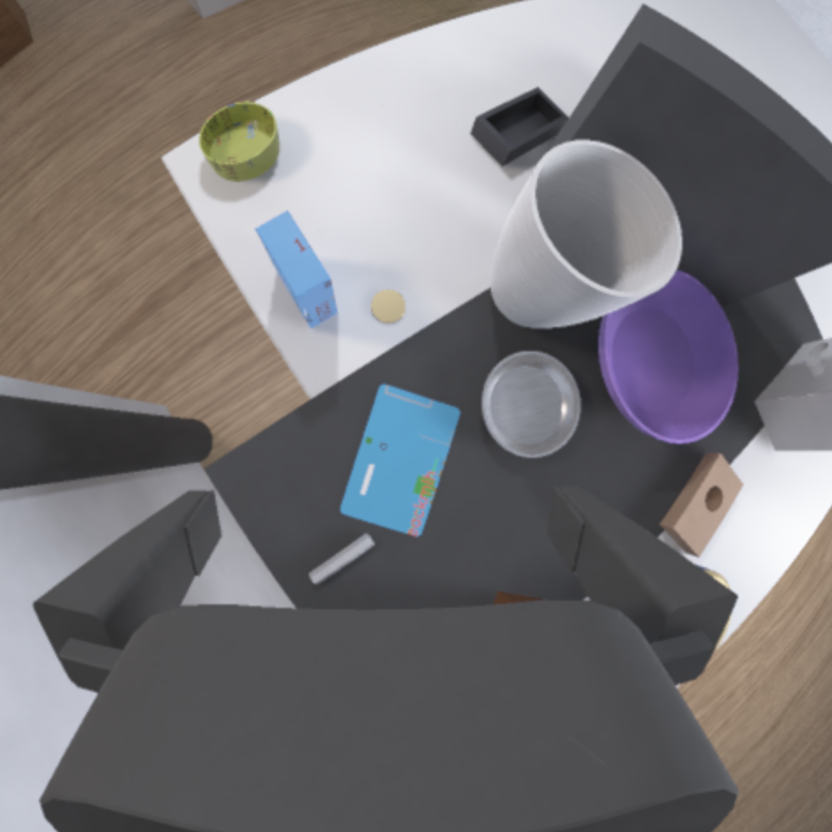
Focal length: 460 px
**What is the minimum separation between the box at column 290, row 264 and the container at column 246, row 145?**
Approx. 2.9 inches.

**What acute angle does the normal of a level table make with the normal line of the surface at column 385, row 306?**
Approx. 0 deg.

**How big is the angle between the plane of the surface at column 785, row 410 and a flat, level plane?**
Approx. 90 deg.

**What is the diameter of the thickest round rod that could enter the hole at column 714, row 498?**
Approx. 0.8 inches.

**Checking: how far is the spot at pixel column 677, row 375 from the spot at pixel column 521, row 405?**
Approx. 5.1 inches.

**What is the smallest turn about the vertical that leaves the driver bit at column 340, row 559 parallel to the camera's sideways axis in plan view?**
Approx. 37 deg.

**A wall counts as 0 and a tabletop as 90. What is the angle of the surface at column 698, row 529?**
Approx. 90 deg.

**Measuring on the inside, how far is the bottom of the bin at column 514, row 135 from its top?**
Approx. 0.7 inches.

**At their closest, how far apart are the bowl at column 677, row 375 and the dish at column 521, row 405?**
Approx. 0.7 inches.

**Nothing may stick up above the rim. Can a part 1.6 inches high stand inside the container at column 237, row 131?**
No.

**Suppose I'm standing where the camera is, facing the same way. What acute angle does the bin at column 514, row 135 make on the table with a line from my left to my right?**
Approx. 38 deg.

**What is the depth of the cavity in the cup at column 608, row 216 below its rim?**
Approx. 4.6 inches.

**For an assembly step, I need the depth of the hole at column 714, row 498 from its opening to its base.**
Approx. 0.5 inches.

